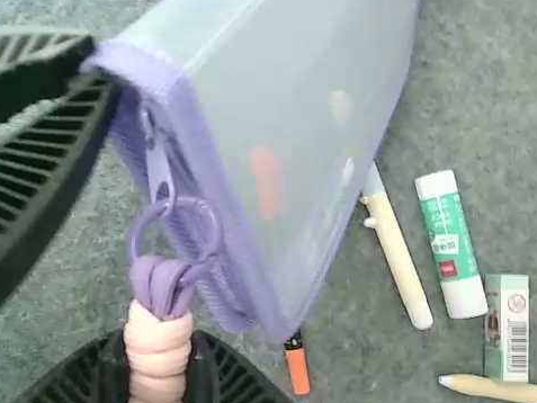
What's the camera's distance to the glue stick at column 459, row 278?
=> 275 millimetres.
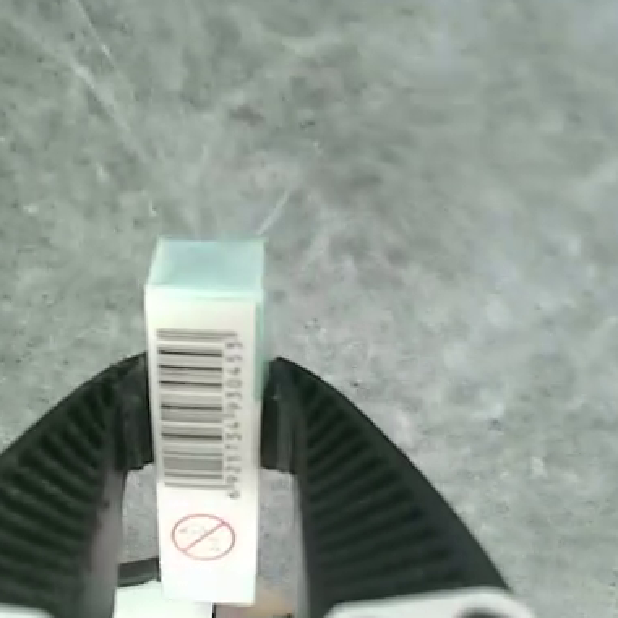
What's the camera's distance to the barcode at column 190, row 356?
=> 115 millimetres.
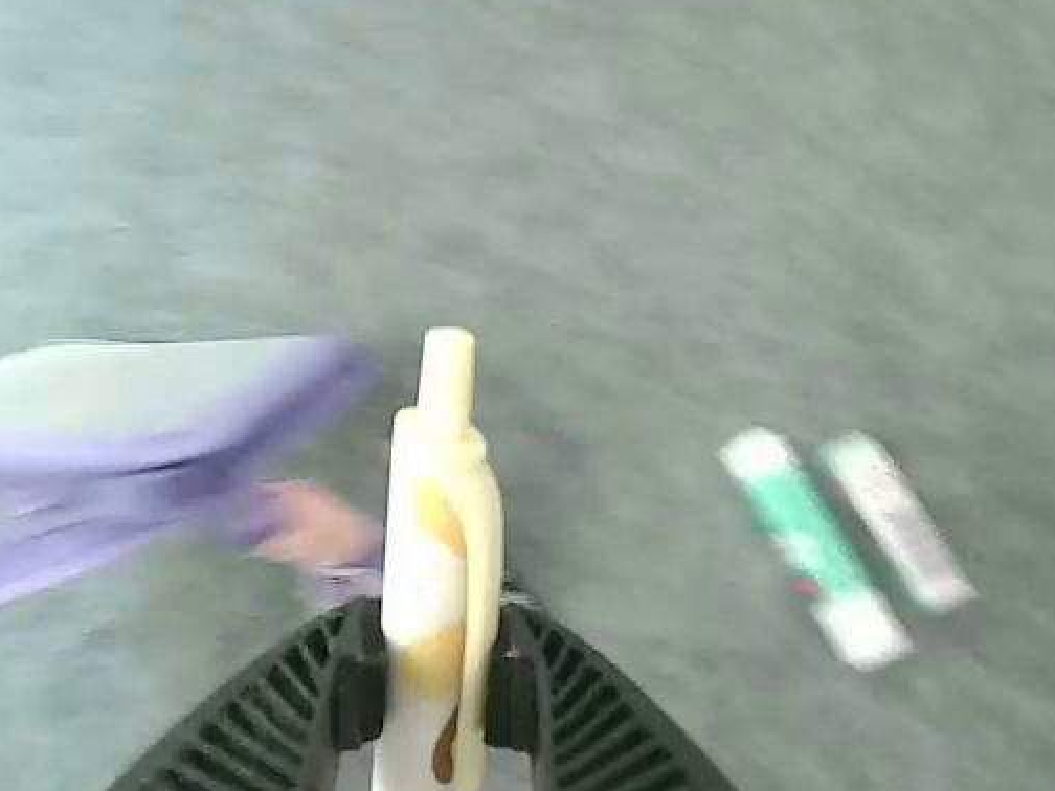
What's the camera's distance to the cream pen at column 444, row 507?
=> 116 millimetres.
